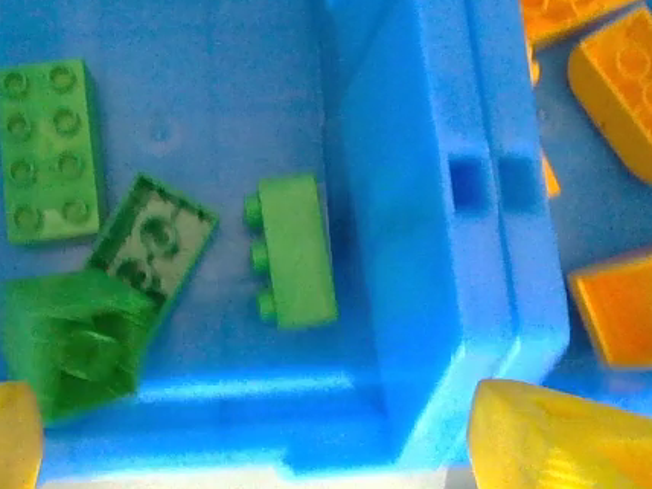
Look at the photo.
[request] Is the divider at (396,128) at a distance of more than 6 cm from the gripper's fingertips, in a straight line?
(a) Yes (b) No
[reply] a
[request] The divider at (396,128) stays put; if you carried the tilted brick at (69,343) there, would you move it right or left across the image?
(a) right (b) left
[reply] a
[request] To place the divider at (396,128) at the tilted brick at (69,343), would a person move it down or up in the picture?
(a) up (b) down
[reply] b
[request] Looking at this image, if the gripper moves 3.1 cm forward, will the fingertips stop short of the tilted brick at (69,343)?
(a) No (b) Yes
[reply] b
